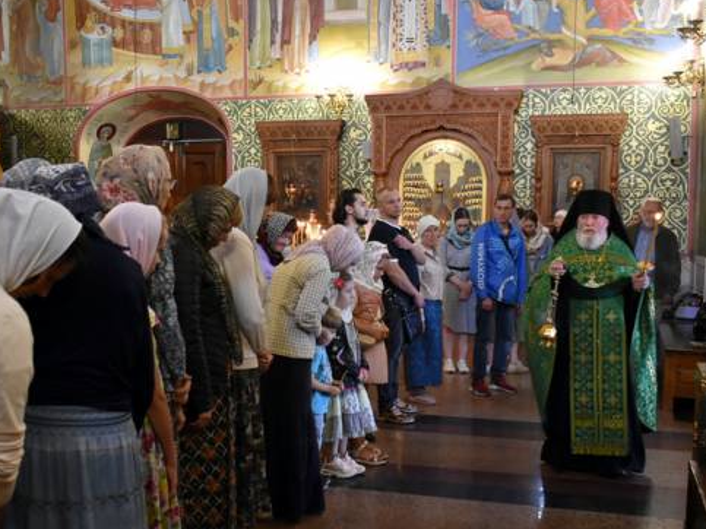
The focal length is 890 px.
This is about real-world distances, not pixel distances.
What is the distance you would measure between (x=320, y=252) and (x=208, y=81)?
8998 millimetres

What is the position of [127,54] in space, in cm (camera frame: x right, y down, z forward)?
(-336, -313, 1334)

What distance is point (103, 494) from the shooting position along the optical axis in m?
2.35

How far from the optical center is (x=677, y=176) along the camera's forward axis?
1186 centimetres

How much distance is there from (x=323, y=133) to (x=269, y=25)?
69.3 inches

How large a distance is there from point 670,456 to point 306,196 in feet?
24.2

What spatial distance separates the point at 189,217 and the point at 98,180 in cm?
39

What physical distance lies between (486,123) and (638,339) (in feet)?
22.0

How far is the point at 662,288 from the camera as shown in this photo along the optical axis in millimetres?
10958

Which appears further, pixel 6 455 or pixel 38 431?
pixel 38 431

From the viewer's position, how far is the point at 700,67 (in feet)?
36.4

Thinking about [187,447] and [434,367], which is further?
[434,367]

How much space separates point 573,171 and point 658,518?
7567 millimetres

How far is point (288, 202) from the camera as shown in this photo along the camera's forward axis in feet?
42.0

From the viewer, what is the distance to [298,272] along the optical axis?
15.0 feet

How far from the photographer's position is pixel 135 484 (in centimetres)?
245

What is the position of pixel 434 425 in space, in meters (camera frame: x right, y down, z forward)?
(0.66, 1.30, 7.20)

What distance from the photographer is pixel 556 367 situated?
19.7 ft

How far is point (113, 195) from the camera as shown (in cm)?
339

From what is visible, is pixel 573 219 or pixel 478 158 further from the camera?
pixel 478 158

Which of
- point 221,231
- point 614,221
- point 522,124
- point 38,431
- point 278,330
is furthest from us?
point 522,124

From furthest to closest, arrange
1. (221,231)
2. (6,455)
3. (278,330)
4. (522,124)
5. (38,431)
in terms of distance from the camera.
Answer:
(522,124)
(278,330)
(221,231)
(38,431)
(6,455)

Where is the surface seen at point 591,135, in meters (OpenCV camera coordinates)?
(3.07, -1.67, 11.93)
